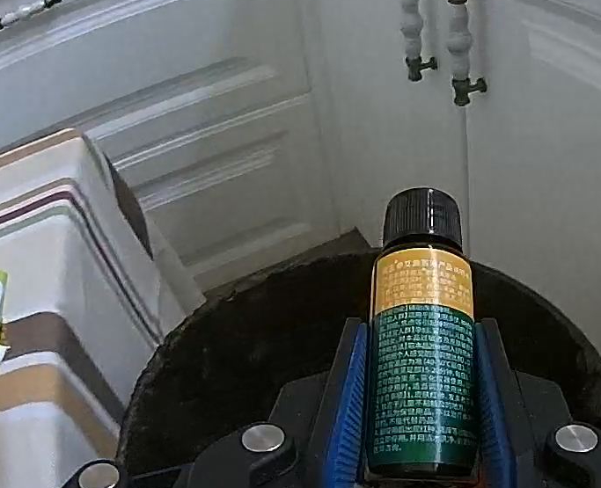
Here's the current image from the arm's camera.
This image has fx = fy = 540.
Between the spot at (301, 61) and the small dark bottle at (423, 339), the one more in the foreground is the small dark bottle at (423, 339).
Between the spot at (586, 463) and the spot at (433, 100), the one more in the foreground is the spot at (586, 463).
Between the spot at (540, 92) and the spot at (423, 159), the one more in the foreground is the spot at (540, 92).
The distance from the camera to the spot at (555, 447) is 7 cm.
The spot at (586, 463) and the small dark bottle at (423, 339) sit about 4 cm from each other.
